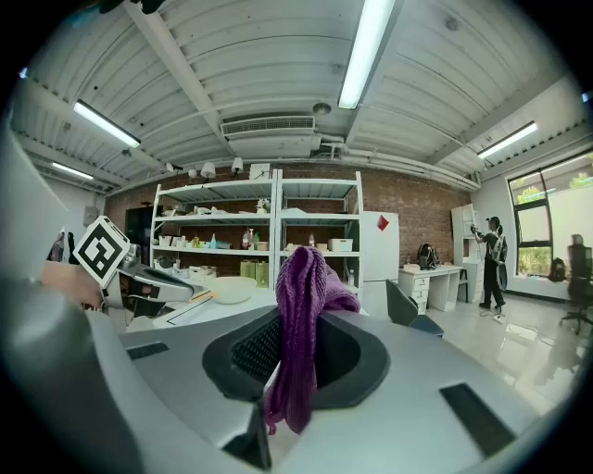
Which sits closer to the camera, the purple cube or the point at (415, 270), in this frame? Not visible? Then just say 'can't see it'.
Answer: can't see it
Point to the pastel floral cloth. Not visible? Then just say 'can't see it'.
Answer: can't see it
